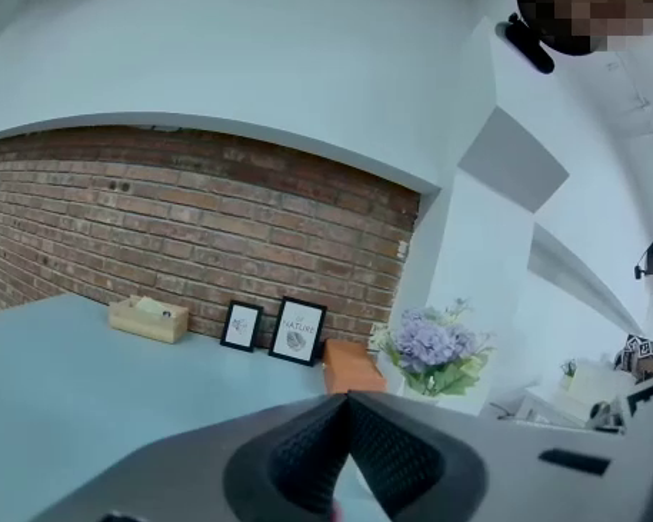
(1) please estimate depth for the spot at pixel 492,342
[centimeters]
Solution: 59.9cm.
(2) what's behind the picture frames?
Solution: A brick wall
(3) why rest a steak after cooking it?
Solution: Resting lets the juices settle so less runs out when you cut it.
(4) How far back from the lens is the point @ 147,319? [centimeters]
Solution: 53.3cm.
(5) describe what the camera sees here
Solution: A gripper faces a pale surface holding two black-framed prints, a light wooden box, an orange-brown block and purple flowers, with bricks and white walls behind.
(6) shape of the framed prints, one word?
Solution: Rectangular
(7) Camera-wise, the brick wall @ 175,228 or the orange box @ 352,365, which is closer?
Solution: The orange box.
(8) In terms of depth, which comes first from the camera: the spot at pixel 489,285 or the spot at pixel 192,391?
Solution: The spot at pixel 192,391.
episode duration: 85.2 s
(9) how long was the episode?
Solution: The episode lasted 85.2 s.
